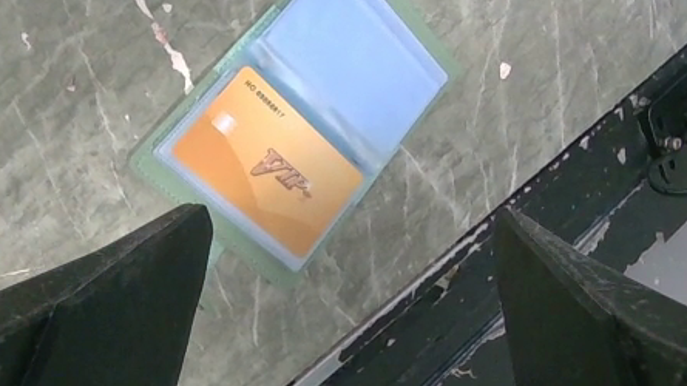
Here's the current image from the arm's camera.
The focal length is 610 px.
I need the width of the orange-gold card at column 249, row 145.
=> 5.4 centimetres.
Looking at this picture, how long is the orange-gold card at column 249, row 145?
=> 8.5 centimetres.
